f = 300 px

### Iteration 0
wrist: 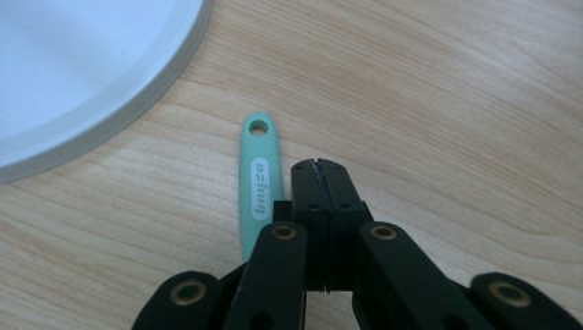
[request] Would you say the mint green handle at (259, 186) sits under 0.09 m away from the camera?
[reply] Nope

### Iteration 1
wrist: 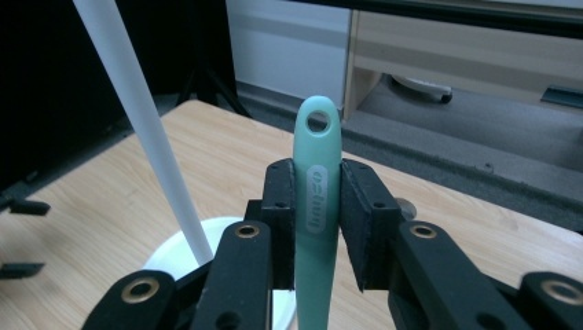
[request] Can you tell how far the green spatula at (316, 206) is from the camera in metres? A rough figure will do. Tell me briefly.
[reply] It's 0.10 m away.
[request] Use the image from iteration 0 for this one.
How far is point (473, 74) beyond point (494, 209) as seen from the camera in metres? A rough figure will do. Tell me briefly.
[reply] My estimate is 0.02 m.

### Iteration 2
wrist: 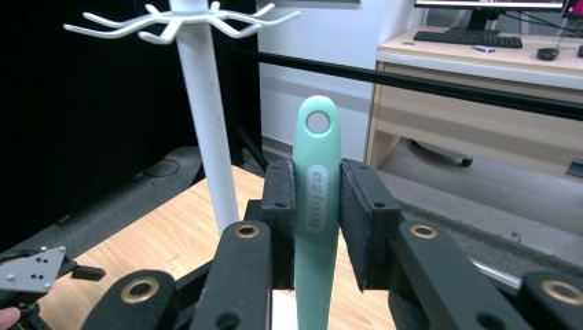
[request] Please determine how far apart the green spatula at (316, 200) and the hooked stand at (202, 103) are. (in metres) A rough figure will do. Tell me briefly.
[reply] 0.10 m
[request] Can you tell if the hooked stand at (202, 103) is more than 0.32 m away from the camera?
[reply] Nope
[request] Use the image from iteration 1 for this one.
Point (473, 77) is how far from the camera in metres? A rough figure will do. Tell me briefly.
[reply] 1.22 m or so.
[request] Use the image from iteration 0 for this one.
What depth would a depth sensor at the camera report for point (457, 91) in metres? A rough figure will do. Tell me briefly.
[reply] The camera is 0.15 m from point (457, 91).
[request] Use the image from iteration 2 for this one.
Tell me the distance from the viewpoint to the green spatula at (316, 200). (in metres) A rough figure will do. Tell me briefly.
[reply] About 0.10 m from the camera.
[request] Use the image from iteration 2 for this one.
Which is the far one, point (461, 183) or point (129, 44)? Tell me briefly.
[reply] I think point (461, 183).
